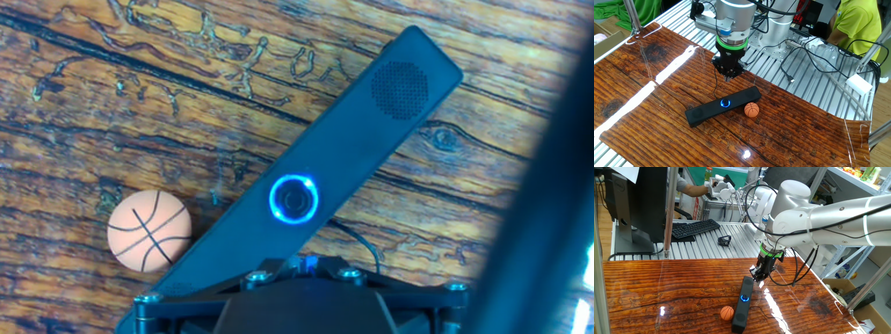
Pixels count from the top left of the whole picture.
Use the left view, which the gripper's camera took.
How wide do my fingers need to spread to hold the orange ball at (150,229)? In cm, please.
5.9 cm
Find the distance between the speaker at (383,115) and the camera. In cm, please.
39.3 cm
